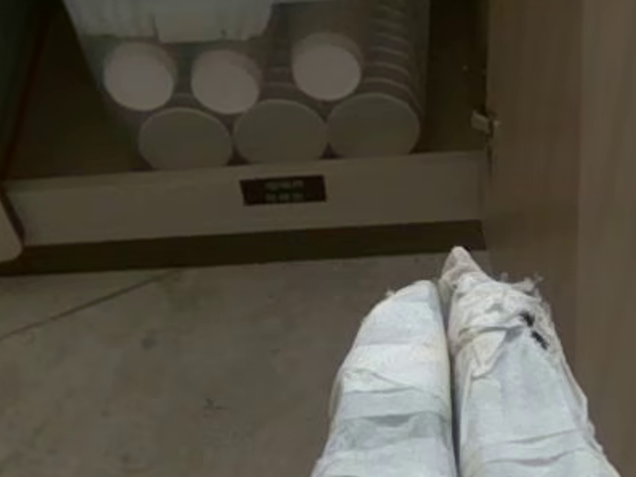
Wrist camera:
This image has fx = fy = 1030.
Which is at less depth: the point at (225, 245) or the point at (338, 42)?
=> The point at (338, 42)
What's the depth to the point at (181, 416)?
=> 861 millimeters
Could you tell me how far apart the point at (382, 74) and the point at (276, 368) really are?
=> 258 millimeters
